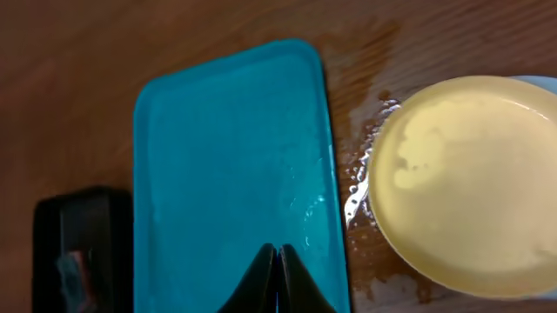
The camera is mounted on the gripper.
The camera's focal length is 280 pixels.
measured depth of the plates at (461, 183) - 266 millimetres
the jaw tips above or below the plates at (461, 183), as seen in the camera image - below
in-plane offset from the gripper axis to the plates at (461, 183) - 175 millimetres right / 64 millimetres down
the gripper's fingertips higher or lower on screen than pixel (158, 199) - lower
